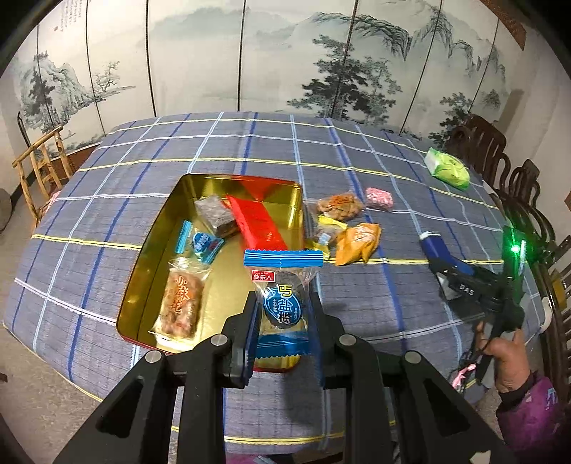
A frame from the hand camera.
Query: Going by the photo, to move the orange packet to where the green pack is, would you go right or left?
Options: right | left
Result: right
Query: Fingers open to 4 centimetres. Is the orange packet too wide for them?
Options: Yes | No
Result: Yes
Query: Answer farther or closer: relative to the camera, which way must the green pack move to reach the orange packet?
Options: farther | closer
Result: closer
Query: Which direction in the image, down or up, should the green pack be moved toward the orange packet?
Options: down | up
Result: down
